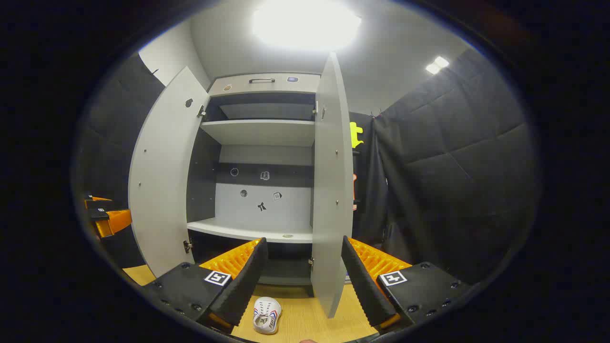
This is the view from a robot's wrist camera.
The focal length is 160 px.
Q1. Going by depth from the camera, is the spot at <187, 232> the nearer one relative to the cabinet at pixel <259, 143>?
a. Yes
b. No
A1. a.

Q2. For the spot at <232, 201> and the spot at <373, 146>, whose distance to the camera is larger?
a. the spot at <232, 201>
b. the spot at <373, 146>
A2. b.

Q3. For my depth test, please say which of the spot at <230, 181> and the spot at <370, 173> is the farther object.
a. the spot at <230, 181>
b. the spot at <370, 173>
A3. b.

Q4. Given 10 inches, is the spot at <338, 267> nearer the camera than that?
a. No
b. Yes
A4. b.

